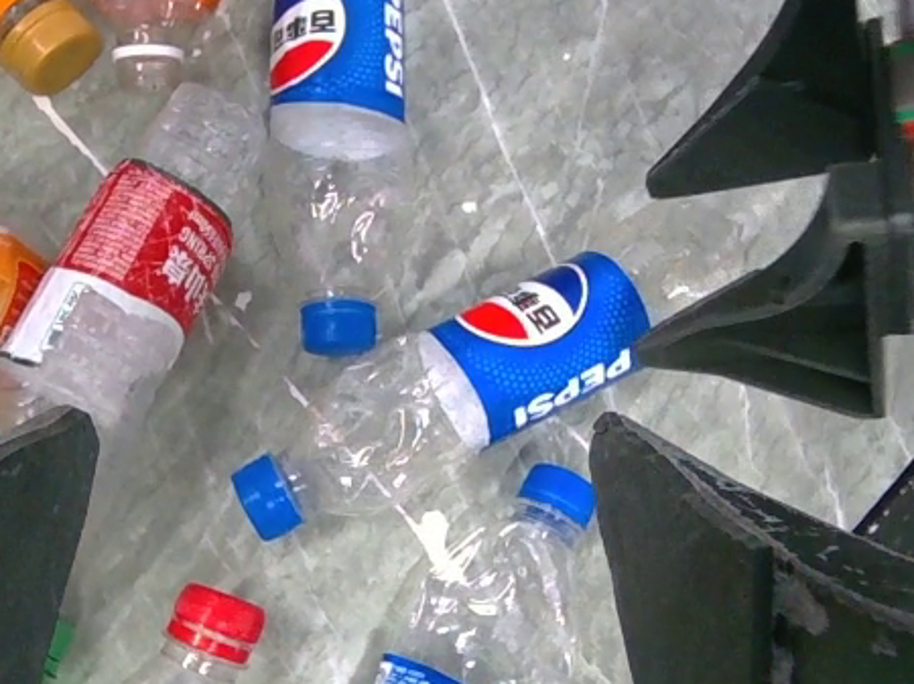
In this photo, which edge of the blue-labelled bottle @ (458,384) faces toward the blue cap @ (260,482): left or right?
Left
If a vertical line is drawn on the image halfway between the blue cap @ (260,482) and the blue-labelled bottle @ (458,384), is the blue-labelled bottle @ (458,384) to its left or right?
Right
